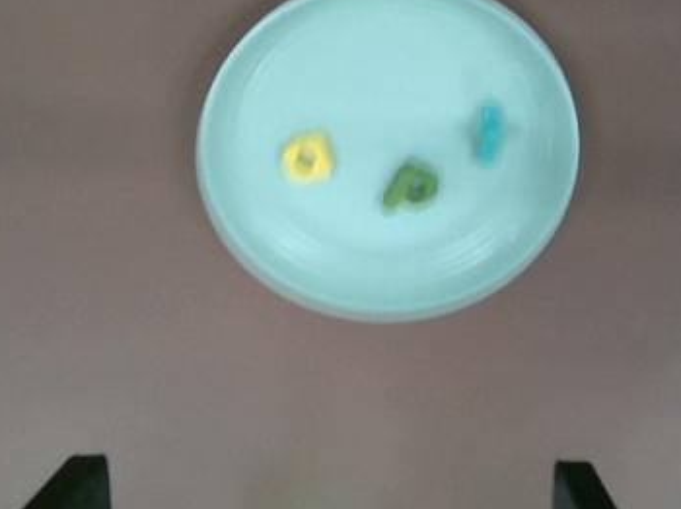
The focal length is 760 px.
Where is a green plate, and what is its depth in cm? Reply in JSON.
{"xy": [347, 45], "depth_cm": 38.3}
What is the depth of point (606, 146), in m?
0.417
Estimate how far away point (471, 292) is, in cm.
44.4
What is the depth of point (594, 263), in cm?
45.7
